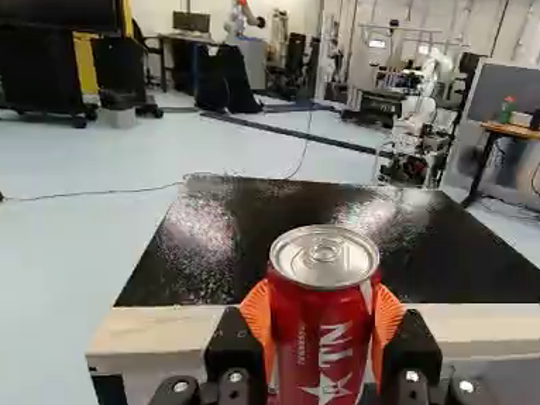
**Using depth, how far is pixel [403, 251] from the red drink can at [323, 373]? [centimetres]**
Around 27 cm.

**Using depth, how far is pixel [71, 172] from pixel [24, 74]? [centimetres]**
Around 179 cm.

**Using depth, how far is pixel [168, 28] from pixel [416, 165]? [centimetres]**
Around 593 cm.

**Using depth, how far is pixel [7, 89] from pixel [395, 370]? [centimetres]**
Around 487 cm.

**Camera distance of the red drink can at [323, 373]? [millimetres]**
Maybe 175 mm.

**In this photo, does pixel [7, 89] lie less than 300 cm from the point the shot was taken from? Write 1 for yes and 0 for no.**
0

